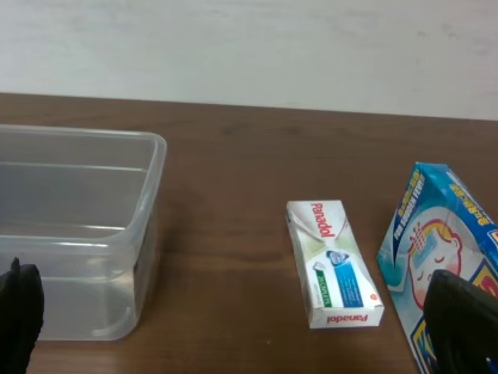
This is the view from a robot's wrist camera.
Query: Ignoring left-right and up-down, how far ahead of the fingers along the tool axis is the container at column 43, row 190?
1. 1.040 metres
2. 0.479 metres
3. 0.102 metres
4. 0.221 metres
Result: 4
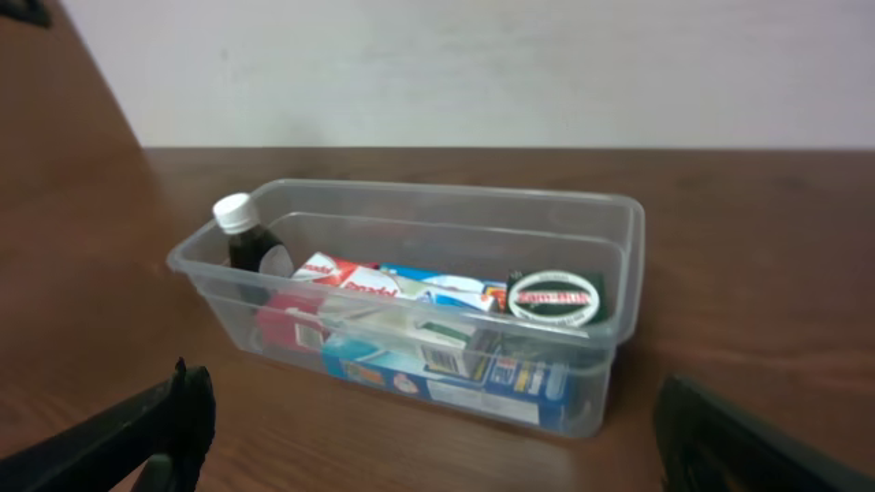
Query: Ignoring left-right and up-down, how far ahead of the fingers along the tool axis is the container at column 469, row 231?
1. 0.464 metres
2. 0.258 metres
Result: 2
